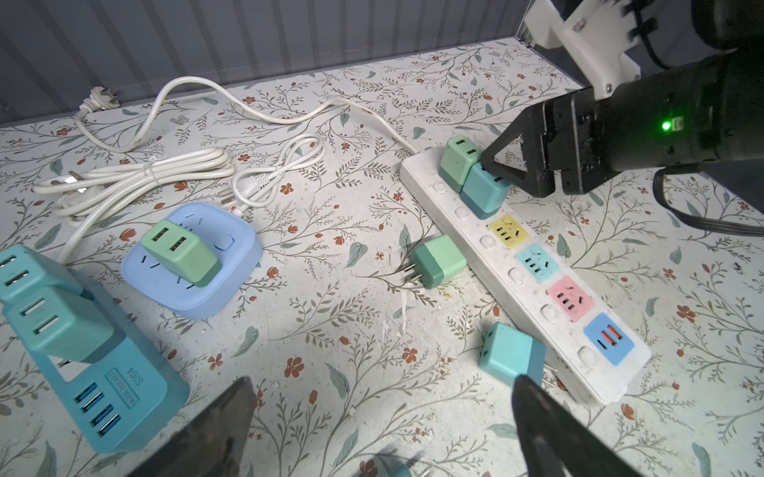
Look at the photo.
Query: Suppose a straight sweep across the picture passes the green plug at pixel <173, 245> and then the teal plug at pixel <513, 355>. Does it end on the right or left side?
Result: right
Query: Of right or left, which half of the picture lacks the teal plug at pixel <513, 355>?
Result: left
Query: Does moving the green plug at pixel <173, 245> a short way to the left in the image take it farther from the white power strip at pixel <595, 380>?
Result: yes
Query: Of the two sideways gaps around the white power strip at pixel <595, 380>, is the gap to the left border the larger one?
Result: yes
